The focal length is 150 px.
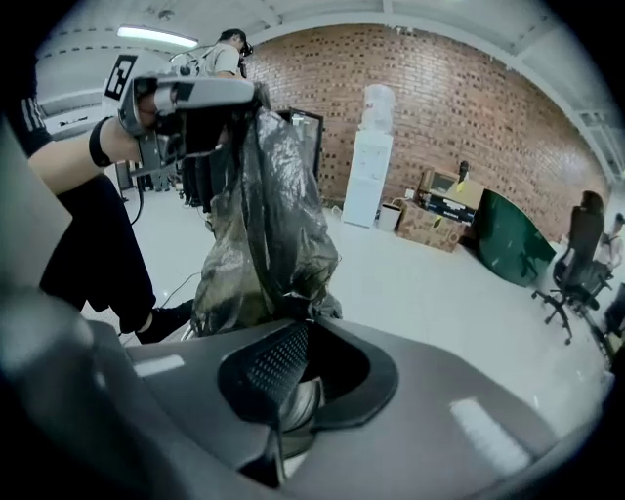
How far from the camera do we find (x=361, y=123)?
1.048m

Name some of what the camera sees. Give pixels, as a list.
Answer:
- bag (283, 225)

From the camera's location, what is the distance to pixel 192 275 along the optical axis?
0.623m

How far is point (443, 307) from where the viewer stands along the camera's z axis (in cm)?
58.4

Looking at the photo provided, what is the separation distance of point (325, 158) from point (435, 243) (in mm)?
1476

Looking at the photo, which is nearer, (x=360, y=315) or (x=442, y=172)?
(x=360, y=315)

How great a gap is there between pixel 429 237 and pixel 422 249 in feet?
0.570

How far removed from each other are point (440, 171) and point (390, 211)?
58.0cm

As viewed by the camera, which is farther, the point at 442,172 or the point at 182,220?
the point at 182,220

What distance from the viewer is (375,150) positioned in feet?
3.362

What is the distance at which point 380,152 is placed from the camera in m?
1.017

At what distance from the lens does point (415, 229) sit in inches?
46.48

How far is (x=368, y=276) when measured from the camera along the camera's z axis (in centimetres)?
76.4

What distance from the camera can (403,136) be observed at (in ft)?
3.812

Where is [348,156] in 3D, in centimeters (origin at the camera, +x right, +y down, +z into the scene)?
(40.0, -99.7, 148.4)

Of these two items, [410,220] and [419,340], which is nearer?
[419,340]

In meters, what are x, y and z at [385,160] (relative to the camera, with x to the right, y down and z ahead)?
(0.591, -0.691, 1.031)

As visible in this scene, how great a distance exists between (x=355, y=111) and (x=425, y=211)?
1249 mm
